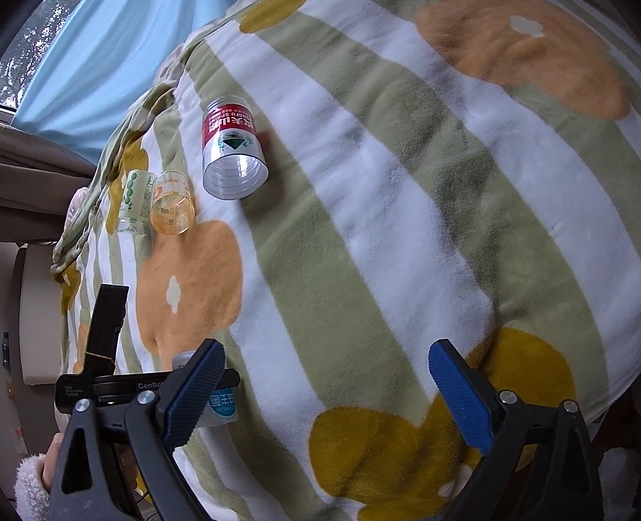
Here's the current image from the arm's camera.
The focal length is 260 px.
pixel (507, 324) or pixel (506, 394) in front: Pixel (506, 394)
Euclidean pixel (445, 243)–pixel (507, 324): 3.0 in
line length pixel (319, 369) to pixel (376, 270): 3.4 in
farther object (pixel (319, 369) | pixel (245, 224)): Pixel (245, 224)
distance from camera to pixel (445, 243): 6.4 in
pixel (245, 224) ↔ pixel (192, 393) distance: 7.8 in
